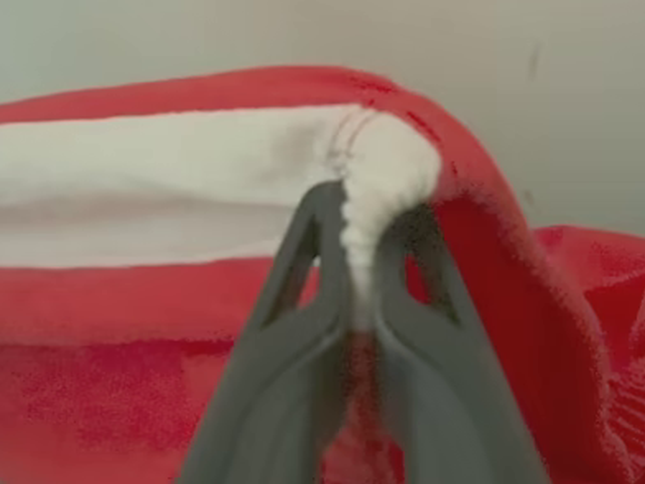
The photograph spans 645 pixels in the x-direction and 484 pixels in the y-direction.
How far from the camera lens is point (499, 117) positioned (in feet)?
1.367

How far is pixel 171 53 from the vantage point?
1.629ft

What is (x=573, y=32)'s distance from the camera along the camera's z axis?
0.364 meters

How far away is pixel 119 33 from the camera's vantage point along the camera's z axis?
0.507 metres

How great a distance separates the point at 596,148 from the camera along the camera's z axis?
40.0 cm
